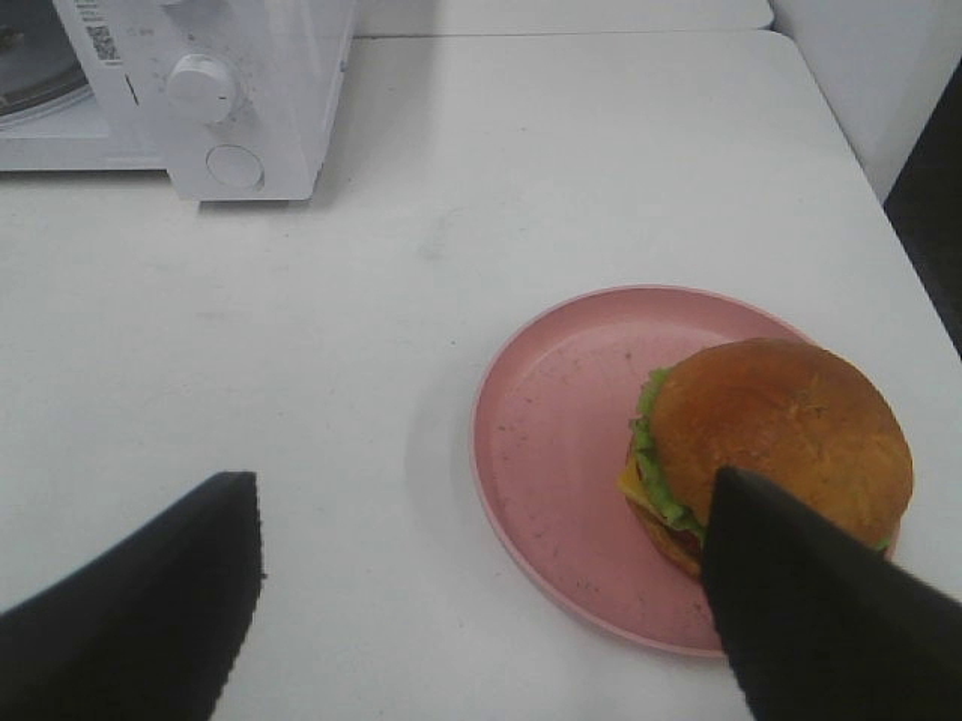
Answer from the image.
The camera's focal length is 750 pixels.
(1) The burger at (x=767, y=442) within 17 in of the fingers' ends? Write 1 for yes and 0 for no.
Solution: 1
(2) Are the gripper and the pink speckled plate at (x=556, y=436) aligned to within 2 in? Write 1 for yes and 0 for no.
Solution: 0
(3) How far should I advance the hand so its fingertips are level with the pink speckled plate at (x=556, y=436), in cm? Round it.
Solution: 25
